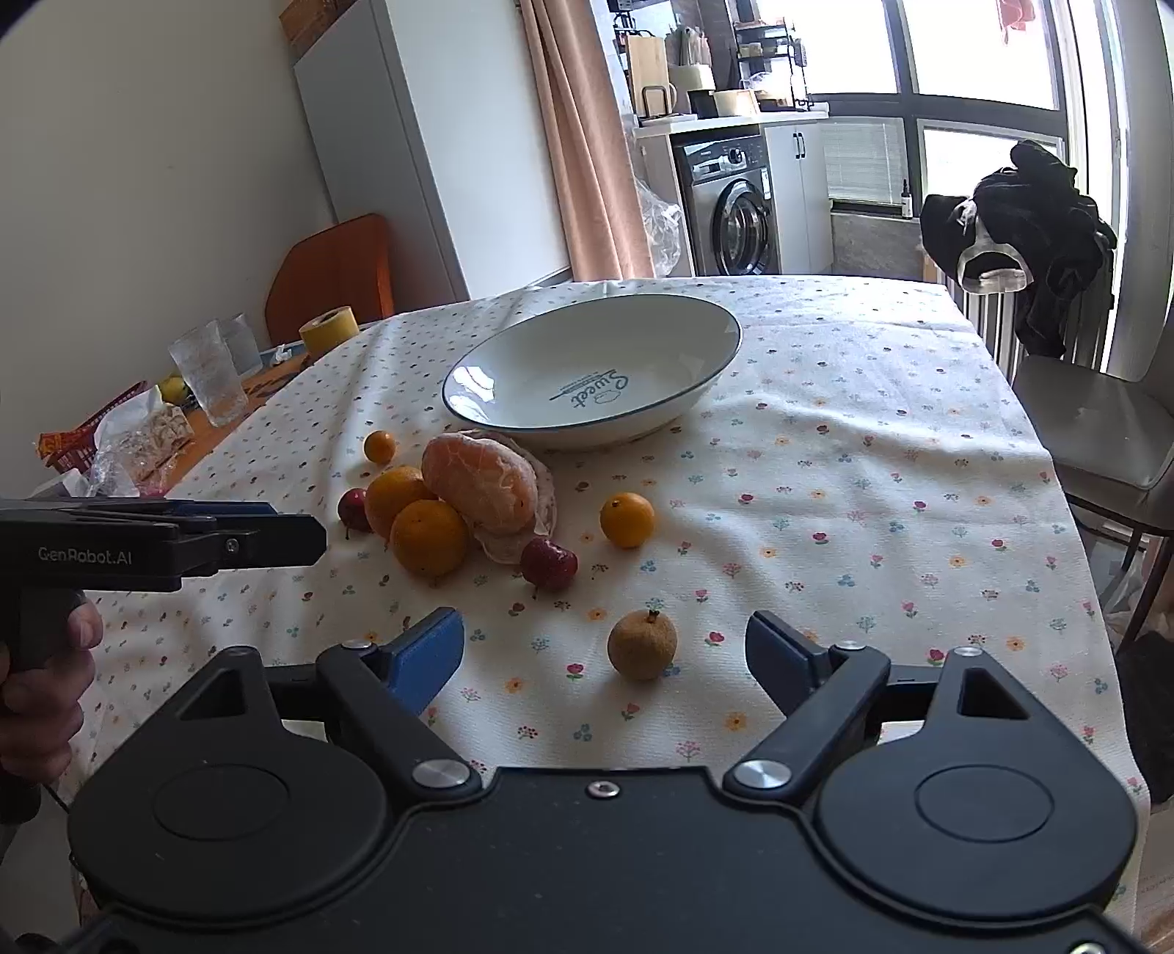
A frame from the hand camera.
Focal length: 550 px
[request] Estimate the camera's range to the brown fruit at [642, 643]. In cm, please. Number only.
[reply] 19.1
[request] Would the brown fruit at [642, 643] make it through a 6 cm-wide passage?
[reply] yes
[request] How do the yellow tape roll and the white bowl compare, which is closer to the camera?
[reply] white bowl
